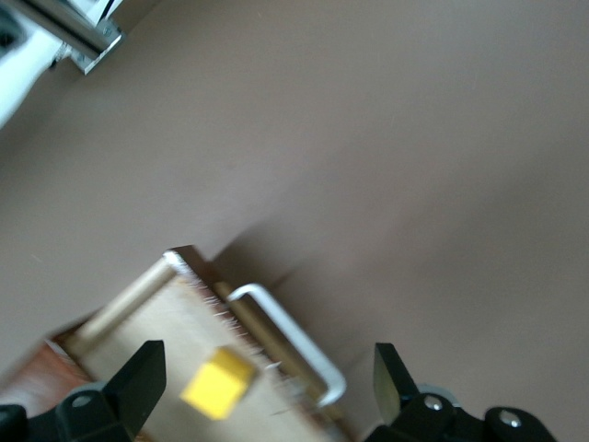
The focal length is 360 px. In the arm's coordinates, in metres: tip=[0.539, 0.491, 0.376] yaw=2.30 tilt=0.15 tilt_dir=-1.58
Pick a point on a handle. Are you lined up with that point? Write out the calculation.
Handle: pixel (329, 375)
Where the gripper would land: (314, 256)
Gap right in the picture ~ 0.024 m
Gap up in the picture ~ -0.116 m
Picture right, in the arm's axes = (cos(yaw), sin(yaw)) = (cos(2.30), sin(2.30)) = (-0.666, 0.746)
Picture up, in the arm's axes = (-sin(yaw), cos(yaw)) = (-0.746, -0.666)
Move = gap right * picture right + gap up * picture up = 0.024 * (-0.666, 0.746) + (-0.116) * (-0.746, -0.666) = (0.071, 0.095) m
Target = tip + move = (0.539, 0.491) + (0.071, 0.095) = (0.610, 0.586) m
Distance to move = sqrt(0.071**2 + 0.095**2) = 0.119 m
Lined up (within 0.02 m)? 0.119 >= 0.02, so no
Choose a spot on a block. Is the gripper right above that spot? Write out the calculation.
Block: pixel (224, 378)
Where the gripper would land: (314, 256)
Gap right in the picture ~ -0.094 m
Gap up in the picture ~ -0.117 m
Picture right, in the arm's axes = (cos(yaw), sin(yaw)) = (cos(2.30), sin(2.30)) = (-0.666, 0.746)
Picture up, in the arm's axes = (-sin(yaw), cos(yaw)) = (-0.746, -0.666)
Move = gap right * picture right + gap up * picture up = -0.094 * (-0.666, 0.746) + (-0.117) * (-0.746, -0.666) = (0.150, 0.008) m
Target = tip + move = (0.539, 0.491) + (0.150, 0.008) = (0.689, 0.499) m
Distance to move = sqrt(0.150**2 + 0.008**2) = 0.150 m
Lined up (within 0.02 m)? 0.150 >= 0.02, so no
